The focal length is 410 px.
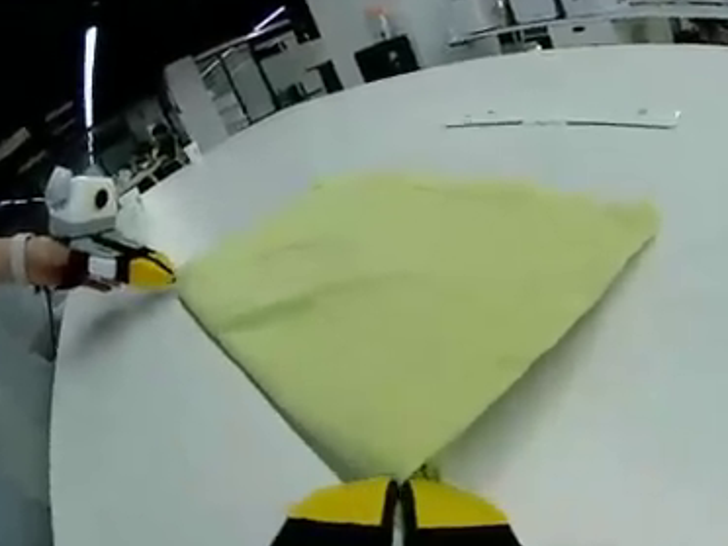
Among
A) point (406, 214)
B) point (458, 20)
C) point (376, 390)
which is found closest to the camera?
point (376, 390)

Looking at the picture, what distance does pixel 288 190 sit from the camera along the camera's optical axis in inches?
20.70

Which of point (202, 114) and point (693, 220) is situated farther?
point (202, 114)

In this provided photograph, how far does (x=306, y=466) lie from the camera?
0.158 meters

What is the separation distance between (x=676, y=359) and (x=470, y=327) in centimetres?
9.3

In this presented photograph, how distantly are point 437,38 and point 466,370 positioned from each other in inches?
116.23

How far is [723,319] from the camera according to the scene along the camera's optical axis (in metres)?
0.126

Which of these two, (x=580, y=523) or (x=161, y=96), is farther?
(x=161, y=96)

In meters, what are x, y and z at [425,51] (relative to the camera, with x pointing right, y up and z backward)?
(0.398, 1.518, -2.513)

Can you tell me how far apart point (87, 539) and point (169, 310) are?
23.4cm

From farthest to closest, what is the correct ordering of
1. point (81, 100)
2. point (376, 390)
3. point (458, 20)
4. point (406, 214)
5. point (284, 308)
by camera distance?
point (81, 100) > point (458, 20) > point (406, 214) > point (284, 308) > point (376, 390)

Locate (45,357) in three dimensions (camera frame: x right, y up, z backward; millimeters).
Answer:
(-423, -105, -418)

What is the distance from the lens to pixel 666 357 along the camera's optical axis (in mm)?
128

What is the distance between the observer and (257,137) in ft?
4.089

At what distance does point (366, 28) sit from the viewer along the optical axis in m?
2.666

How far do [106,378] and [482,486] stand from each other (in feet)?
1.040

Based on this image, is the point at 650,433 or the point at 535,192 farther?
the point at 535,192

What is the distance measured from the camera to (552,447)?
0.123 meters

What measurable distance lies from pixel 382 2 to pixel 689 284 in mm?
2980

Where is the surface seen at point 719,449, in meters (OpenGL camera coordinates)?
(0.116, -0.058, -0.089)

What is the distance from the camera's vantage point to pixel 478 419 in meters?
0.145

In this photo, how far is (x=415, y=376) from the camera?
0.557 feet

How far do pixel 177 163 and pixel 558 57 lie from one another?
509.4 centimetres
